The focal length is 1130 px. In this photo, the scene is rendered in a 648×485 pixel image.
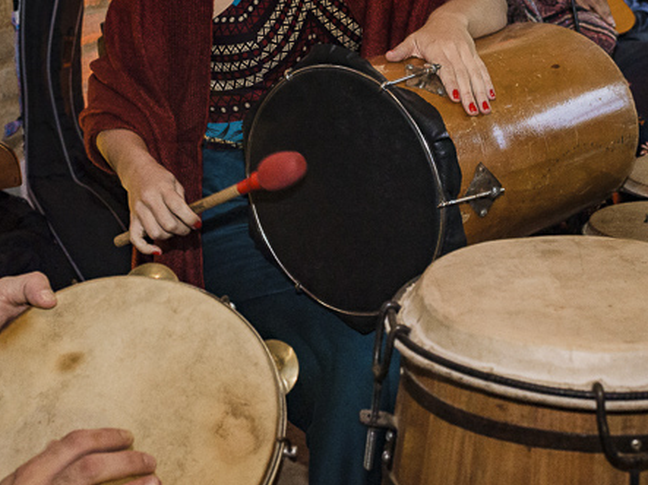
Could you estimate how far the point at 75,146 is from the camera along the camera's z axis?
2.52 meters

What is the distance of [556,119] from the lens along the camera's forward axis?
6.41 feet

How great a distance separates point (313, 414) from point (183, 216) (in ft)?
1.41

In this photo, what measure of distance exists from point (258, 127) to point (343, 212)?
0.84 feet

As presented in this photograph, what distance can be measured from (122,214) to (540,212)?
93 cm

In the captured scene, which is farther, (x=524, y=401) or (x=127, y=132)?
(x=127, y=132)

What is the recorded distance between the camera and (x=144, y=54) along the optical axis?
7.32 feet

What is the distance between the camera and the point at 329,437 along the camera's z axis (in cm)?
199

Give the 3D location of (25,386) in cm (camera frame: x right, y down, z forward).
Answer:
(-38, 18, 147)

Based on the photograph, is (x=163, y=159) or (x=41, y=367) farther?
(x=163, y=159)

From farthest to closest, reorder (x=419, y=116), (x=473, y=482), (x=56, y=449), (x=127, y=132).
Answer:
(x=127, y=132)
(x=419, y=116)
(x=473, y=482)
(x=56, y=449)

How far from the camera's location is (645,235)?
7.94 feet

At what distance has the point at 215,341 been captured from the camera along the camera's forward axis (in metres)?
1.52

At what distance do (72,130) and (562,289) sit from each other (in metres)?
1.40

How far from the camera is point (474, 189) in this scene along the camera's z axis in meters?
1.80

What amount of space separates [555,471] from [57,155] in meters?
1.53

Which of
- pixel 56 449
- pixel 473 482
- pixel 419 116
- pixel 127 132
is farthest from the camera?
pixel 127 132

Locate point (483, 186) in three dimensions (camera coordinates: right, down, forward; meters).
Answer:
(0.25, -0.09, 1.81)

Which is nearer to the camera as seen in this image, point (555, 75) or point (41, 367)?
point (41, 367)

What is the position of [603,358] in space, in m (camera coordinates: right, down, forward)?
(0.32, 0.13, 1.32)

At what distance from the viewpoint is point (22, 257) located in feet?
7.98

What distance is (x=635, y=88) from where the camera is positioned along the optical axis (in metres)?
3.68

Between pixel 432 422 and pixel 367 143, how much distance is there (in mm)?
553
